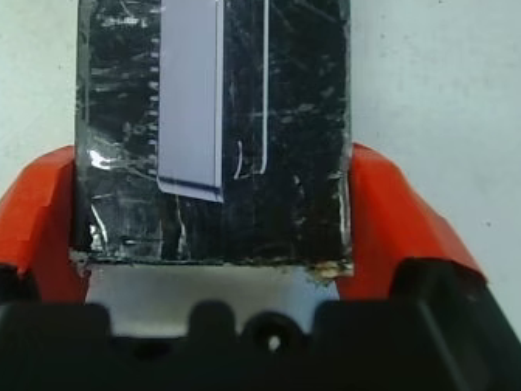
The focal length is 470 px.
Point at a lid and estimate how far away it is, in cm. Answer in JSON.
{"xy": [210, 10], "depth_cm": 10.5}
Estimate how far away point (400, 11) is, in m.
0.161
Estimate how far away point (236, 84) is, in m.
0.104
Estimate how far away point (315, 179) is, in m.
0.103
